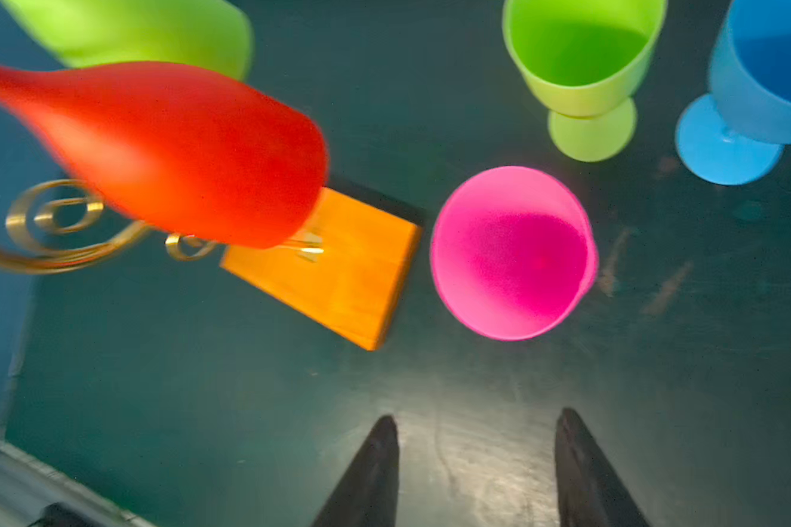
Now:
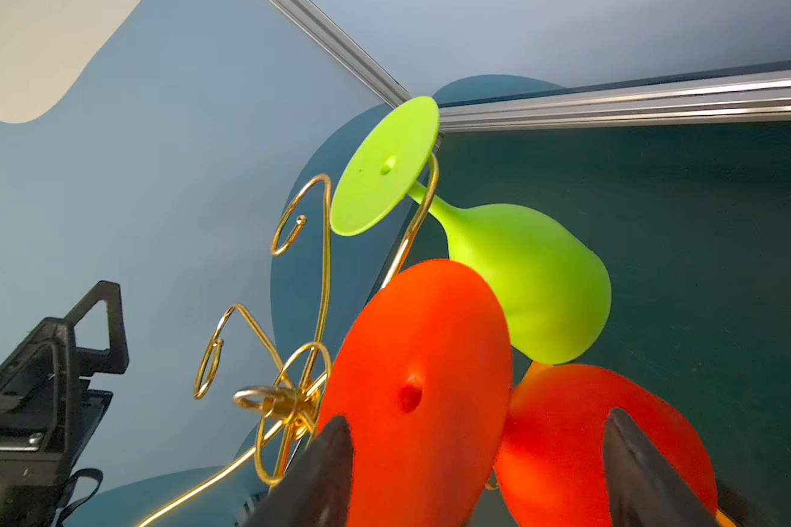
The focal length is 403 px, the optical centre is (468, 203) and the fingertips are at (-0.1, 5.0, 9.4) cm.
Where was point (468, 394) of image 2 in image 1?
out of view
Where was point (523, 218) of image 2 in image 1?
out of view
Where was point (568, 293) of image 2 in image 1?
[179, 27]
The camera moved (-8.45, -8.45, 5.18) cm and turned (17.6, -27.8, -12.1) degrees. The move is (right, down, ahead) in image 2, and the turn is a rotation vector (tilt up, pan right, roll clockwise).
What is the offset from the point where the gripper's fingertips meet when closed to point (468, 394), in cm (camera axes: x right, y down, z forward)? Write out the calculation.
Match in image 1: out of view, so can't triangulate
Depth by eye ≈ 10.4 cm
Right of the camera ≈ 0.0 cm
Down from the camera ≈ 4.6 cm
From the fingertips = (right, down, depth) - fingertips = (0.0, 4.6, 10.4) - (-0.1, 5.0, 9.4) = (0.1, -0.4, 1.0) cm
Would closing now pinch that exact spot? maybe
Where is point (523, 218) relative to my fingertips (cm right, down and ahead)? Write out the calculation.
Match in image 1: out of view, so can't triangulate
Depth by eye ≈ 23.5 cm
Right of the camera = (x - centre x) · depth / focal length = (523 - 468) · 23.5 / 403 = 3.2 cm
Down from the camera = (y - centre y) · depth / focal length = (218 - 203) · 23.5 / 403 = 0.9 cm
From the fingertips = (right, down, depth) - fingertips = (3.2, 0.9, 23.5) - (-0.1, 5.0, 9.4) = (3.3, -4.1, 14.1) cm
Would closing now pinch that exact spot? no
